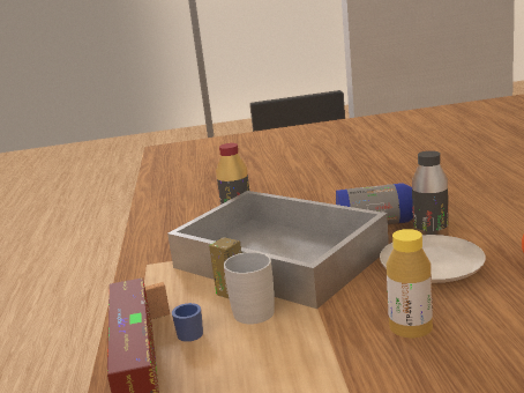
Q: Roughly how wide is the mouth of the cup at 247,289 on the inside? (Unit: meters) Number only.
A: 0.05
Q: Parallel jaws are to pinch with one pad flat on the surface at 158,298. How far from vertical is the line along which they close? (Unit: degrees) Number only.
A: 90
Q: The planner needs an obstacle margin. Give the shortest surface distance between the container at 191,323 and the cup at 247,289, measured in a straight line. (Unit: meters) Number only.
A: 0.04
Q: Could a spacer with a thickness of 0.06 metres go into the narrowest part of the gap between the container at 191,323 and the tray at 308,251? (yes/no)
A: yes
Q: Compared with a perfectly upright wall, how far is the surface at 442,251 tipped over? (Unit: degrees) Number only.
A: 88
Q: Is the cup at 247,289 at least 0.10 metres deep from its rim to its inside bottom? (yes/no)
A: no
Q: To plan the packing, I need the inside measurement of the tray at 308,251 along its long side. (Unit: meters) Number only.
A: 0.23
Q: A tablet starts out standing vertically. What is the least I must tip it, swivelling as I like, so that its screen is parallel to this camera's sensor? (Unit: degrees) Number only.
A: 20
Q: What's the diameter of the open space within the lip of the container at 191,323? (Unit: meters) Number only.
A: 0.03
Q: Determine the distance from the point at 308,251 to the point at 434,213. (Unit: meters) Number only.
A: 0.18
